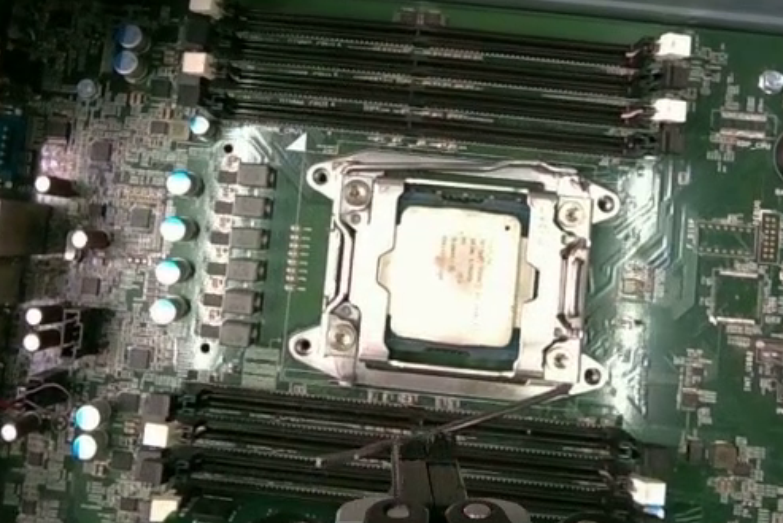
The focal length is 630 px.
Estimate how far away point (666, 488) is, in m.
0.201
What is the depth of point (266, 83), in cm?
20.9
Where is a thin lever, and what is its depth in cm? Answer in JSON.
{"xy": [496, 414], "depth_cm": 19.9}
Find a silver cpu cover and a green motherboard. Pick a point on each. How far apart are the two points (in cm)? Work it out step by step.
Silver cpu cover: at (354, 271), depth: about 20.2 cm
Green motherboard: at (736, 336), depth: about 20.3 cm
Offset in the image plane: about 12.6 cm
Depth offset = 20.3 - 20.2 = 0.1 cm
Straight-line distance = sqrt(offset in the image plane^2 + depth offset^2) = sqrt(12.6^2 + 0.1^2) = 12.6 cm
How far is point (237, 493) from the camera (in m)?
0.198
